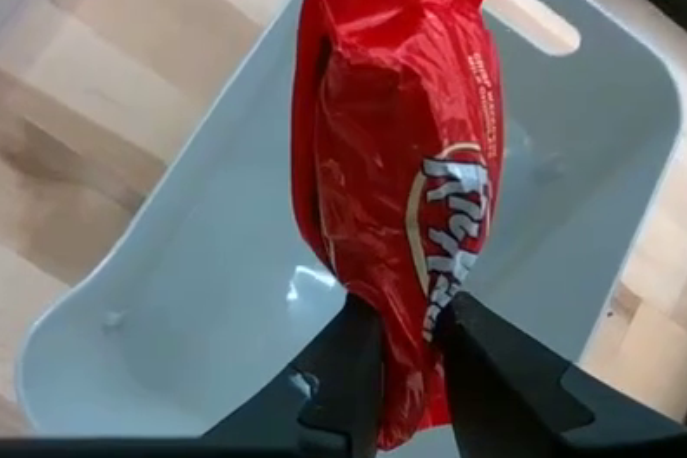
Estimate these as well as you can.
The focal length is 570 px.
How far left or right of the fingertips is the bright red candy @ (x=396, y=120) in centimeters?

0.7 left

